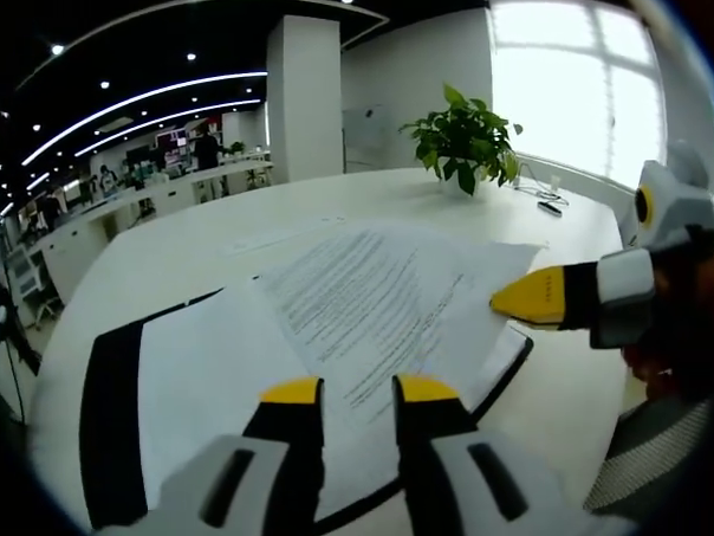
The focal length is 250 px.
**Question:** Is the spot at pixel (188, 183) more distant from the camera than 1.1m? Yes or no?
**Answer:** Yes.

**Question:** how far away is the spot at pixel (235, 302) from the camera in this shot
I need it in meters.
**Answer:** Around 0.28m.

**Question:** How big is the depth gap between the spot at pixel (166, 168) and the spot at pixel (423, 55) in meters?
**Answer:** Around 0.96m.

**Question:** Let me know the depth of the spot at pixel (495, 239). I need it in meters.
**Answer:** Around 0.45m.

**Question:** If I drew a straight line from the spot at pixel (423, 55) to the spot at pixel (235, 302), how long would it be in meters?
**Answer:** Around 3.20m.

**Question:** I need to know if the spot at pixel (169, 147) is closer than 2.5m to the camera. Yes or no?
**Answer:** No.

